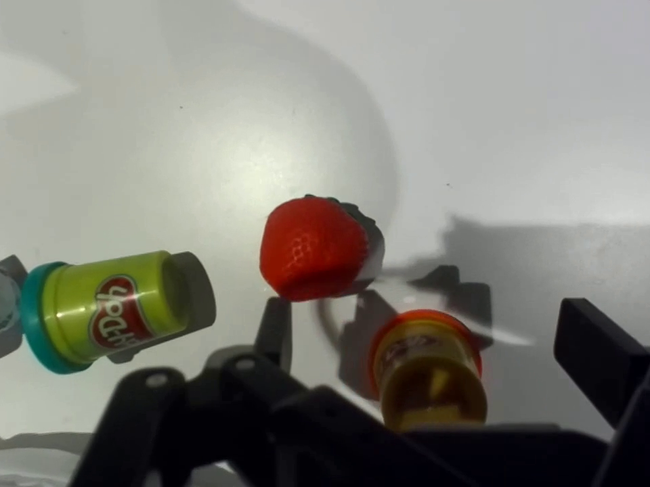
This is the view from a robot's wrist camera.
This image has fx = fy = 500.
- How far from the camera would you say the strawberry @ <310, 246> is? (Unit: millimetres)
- Looks like 192 mm.
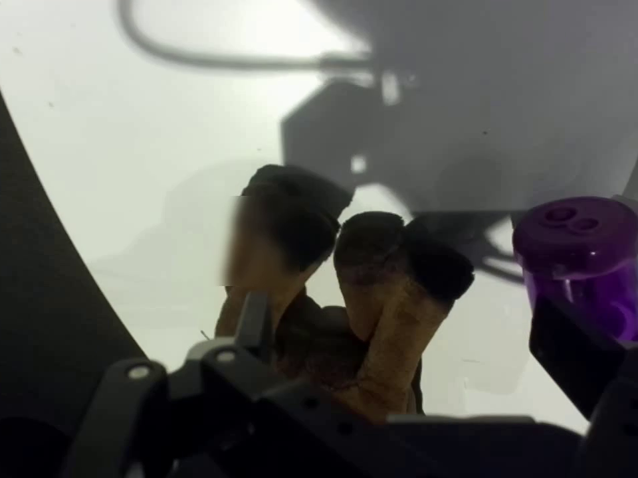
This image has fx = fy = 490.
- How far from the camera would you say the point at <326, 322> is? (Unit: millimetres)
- Looks like 254 mm.
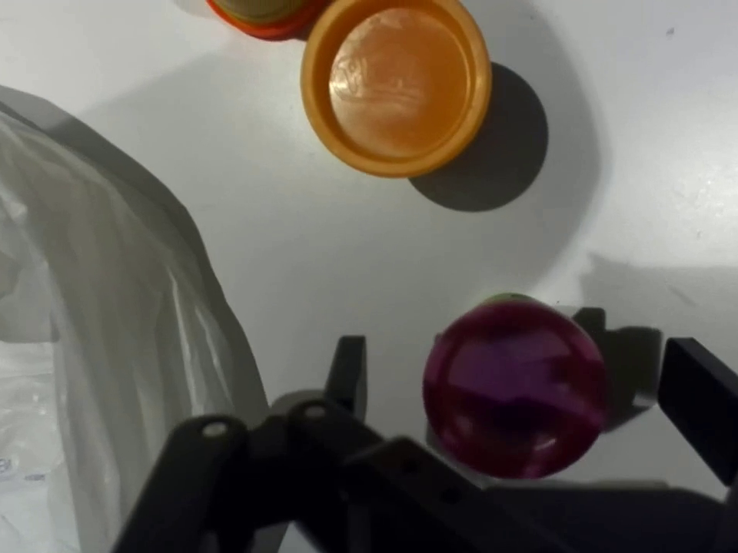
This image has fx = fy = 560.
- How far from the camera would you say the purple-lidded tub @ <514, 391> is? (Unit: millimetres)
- Looks like 159 mm.
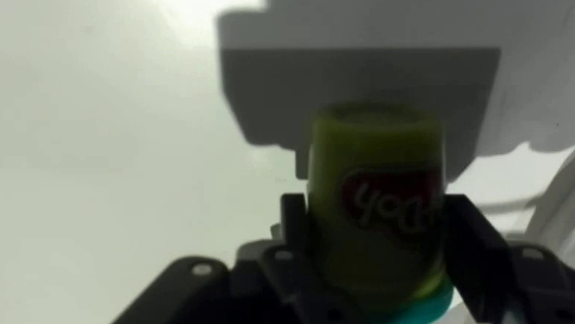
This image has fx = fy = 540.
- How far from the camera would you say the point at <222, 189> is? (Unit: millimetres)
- Looks like 206 mm.
